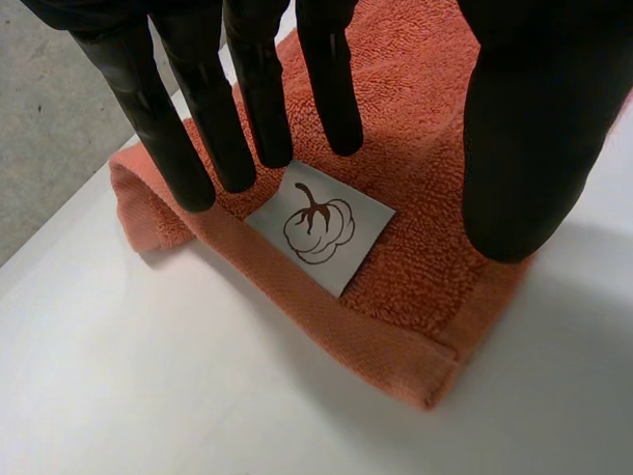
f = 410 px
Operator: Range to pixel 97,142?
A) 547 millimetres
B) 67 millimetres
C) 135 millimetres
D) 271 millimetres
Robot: A)
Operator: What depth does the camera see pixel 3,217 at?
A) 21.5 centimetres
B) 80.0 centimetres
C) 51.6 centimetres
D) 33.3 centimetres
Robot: C)
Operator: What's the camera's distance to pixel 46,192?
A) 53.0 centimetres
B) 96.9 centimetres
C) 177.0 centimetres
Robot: A)
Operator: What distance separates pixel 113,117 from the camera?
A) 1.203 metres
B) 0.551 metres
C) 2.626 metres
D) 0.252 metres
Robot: B)
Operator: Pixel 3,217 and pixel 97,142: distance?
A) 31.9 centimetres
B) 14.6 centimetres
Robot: B)
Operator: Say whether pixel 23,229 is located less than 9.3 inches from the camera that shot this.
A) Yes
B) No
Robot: B)
